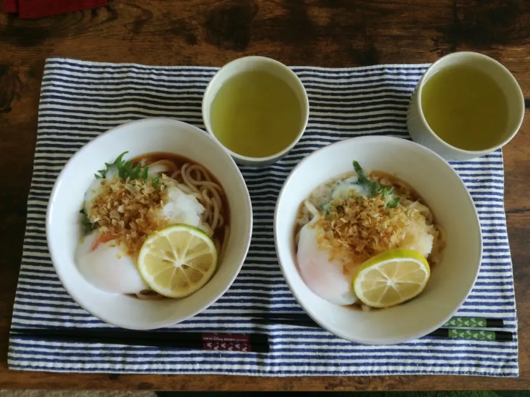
> I need the length of the chopstick pair at pixel (152, 339).
A) 13cm B) 21cm
B) 21cm
> How wide is the ceramic teacup at pixel (498, 77), so I know how far to open the claw?
A) 9cm B) 5cm
A) 9cm
> Which item takes up more length in the real world, the striped placemat or the chopstick at pixel (438, 332)?
A) the chopstick B) the striped placemat
B) the striped placemat
> How wide should I open the fingers to get around the white ceramic bowl at pixel (74, 200)?
A) 8cm B) 34cm C) 16cm
C) 16cm
